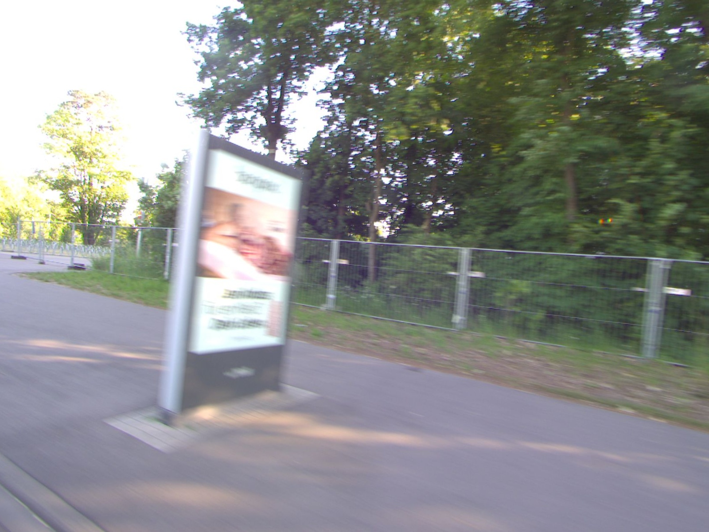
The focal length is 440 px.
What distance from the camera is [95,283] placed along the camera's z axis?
13.6 metres

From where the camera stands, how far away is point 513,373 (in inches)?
268

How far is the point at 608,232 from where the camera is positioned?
31.3 feet

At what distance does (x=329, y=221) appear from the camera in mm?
17102

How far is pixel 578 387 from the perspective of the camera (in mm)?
6112

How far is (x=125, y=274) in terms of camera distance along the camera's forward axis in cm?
1637

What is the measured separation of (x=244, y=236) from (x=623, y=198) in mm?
9161

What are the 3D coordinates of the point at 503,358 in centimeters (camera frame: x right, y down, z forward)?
(259, 156, 763)

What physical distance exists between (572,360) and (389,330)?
3.46 m

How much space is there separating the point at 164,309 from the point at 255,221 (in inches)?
254

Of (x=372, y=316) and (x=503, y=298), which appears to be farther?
(x=372, y=316)

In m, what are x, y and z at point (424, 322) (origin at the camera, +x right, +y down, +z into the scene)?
(1.67, 1.30, 10.47)

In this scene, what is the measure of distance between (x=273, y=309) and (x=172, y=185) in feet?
49.5

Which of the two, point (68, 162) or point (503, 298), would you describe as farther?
point (68, 162)

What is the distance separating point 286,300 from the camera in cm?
468

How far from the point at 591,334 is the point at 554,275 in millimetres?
1506

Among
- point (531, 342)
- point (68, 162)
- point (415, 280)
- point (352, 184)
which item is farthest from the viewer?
point (68, 162)

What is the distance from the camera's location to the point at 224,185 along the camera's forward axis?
386cm

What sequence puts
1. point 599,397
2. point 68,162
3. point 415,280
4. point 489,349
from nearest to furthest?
point 599,397, point 489,349, point 415,280, point 68,162

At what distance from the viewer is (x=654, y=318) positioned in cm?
805

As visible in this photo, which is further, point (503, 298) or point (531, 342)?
point (503, 298)

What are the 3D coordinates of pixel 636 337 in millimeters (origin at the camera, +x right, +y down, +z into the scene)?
(5407, 1317, 8491)

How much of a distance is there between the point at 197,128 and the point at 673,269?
932 centimetres
